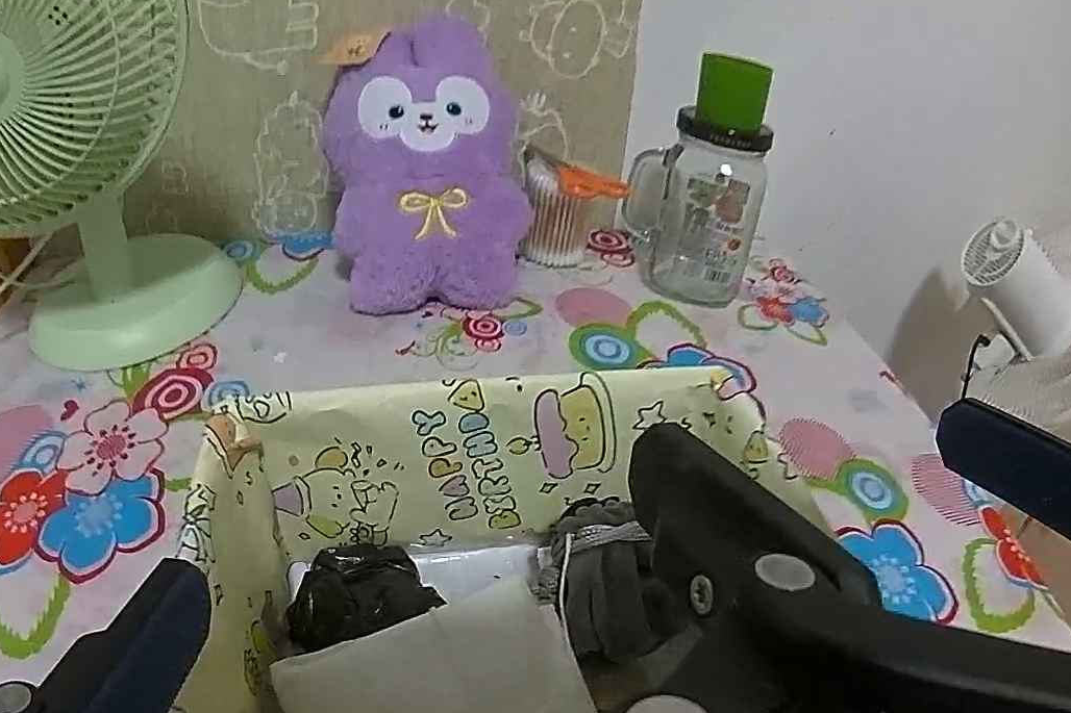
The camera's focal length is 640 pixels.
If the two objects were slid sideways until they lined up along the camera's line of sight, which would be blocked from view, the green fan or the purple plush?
The purple plush
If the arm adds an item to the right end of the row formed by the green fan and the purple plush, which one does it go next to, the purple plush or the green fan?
The purple plush
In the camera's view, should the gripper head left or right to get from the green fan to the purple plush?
Right
